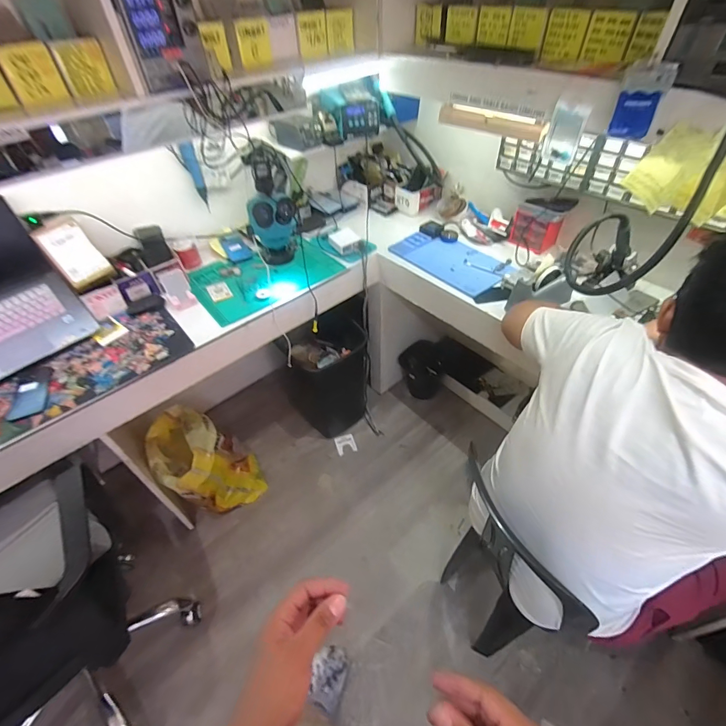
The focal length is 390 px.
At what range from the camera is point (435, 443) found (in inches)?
67.45

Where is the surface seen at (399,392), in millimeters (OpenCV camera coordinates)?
(183, 144, 1931)

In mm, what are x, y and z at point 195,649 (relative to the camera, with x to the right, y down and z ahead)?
(-542, 924, 1259)

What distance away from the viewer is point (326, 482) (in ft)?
5.348

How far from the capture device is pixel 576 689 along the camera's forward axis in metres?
1.168

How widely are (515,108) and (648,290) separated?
2.216ft

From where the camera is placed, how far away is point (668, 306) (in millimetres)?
690

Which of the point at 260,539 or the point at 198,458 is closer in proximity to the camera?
the point at 198,458

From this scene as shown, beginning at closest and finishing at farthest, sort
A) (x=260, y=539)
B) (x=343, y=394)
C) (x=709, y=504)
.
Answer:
1. (x=709, y=504)
2. (x=260, y=539)
3. (x=343, y=394)

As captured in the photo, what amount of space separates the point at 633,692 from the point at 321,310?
1483mm

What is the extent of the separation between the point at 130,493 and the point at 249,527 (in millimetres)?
501

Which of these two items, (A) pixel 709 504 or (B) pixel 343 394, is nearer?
(A) pixel 709 504

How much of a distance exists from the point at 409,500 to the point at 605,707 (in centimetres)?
80.7

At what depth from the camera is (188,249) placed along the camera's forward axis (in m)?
1.299

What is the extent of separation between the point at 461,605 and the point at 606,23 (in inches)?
64.59

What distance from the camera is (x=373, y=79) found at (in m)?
1.315

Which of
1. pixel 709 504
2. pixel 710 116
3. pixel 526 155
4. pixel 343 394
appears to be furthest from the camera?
pixel 343 394

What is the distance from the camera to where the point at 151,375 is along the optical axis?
1009 mm

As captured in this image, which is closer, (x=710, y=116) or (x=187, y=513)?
(x=710, y=116)

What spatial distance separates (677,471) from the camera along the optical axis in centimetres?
58.1

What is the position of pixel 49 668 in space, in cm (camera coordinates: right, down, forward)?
(-58.7, 57.1, 72.8)

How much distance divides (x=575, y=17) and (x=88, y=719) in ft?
7.423

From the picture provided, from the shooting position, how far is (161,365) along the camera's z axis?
3.326 feet
